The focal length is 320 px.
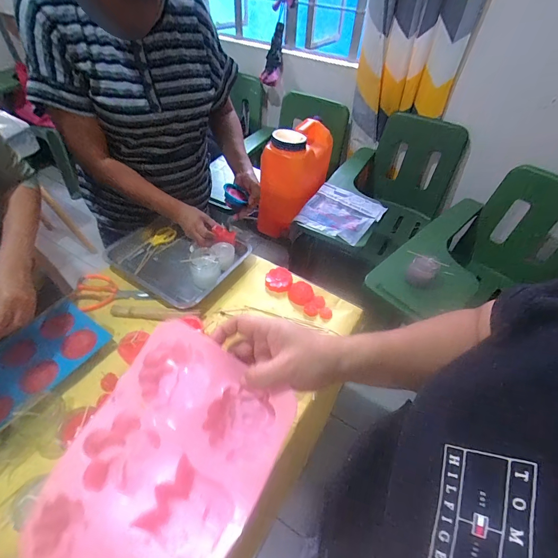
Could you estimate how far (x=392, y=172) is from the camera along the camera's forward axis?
143.1cm

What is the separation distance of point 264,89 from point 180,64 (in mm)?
872

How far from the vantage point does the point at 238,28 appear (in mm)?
1460

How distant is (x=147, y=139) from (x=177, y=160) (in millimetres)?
104

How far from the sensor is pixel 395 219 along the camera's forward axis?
4.699 feet

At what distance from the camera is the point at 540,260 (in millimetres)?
1145

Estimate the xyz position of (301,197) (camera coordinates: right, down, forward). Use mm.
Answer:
(84, -311, 1218)

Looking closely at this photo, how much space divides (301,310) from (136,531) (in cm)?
53.0

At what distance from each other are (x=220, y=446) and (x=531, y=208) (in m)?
1.247

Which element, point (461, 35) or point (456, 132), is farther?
point (456, 132)

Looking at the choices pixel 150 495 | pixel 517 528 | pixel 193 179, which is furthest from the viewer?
pixel 193 179

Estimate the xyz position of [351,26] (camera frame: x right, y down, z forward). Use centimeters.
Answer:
(27.2, -94.0, 119.0)

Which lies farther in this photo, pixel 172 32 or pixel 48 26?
pixel 172 32

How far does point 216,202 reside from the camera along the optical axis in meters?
1.133

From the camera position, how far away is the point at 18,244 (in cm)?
58.0

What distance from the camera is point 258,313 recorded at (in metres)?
0.740

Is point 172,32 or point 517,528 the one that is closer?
point 517,528

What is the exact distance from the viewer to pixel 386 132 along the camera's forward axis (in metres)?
1.336

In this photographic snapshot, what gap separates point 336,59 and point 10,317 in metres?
1.385

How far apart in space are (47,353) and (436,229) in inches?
44.72

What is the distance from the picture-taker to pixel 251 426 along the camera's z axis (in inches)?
12.20

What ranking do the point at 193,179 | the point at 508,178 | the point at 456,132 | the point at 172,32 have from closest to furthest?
the point at 172,32 < the point at 193,179 < the point at 508,178 < the point at 456,132

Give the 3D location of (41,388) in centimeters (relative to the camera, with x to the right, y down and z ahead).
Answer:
(-43.9, 20.2, 59.0)
